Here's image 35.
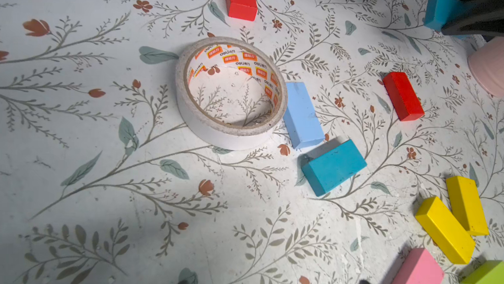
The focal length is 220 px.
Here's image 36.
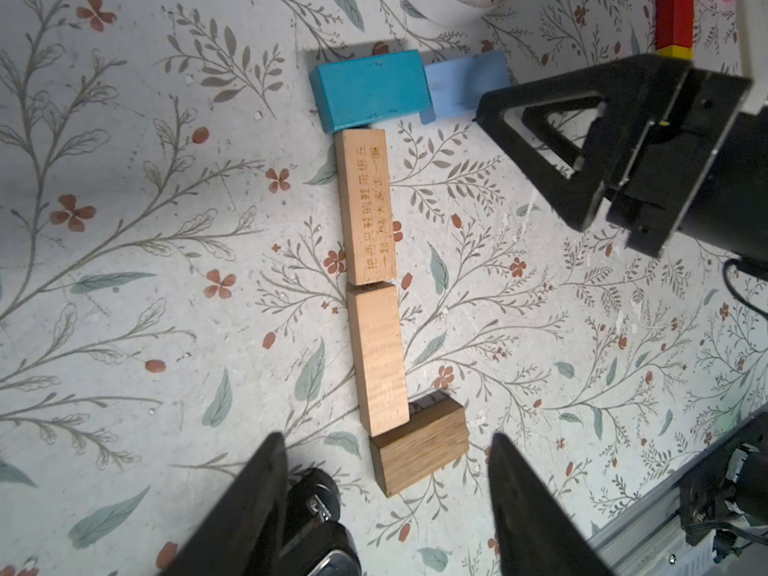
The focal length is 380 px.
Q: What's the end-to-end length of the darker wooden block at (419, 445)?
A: 0.062 metres
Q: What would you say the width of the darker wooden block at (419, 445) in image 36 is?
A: 0.033 metres
